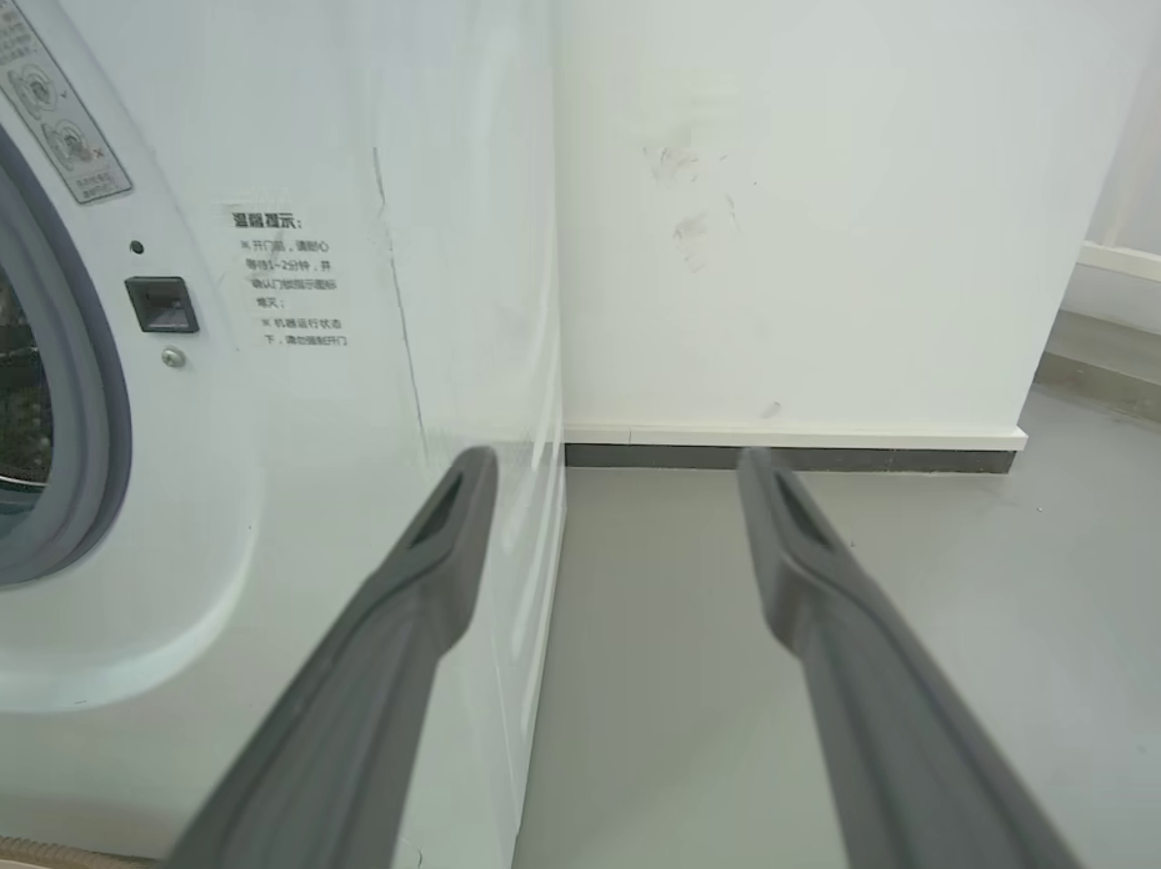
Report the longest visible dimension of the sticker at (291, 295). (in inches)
2.0 inches

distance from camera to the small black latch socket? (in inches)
9.2 inches

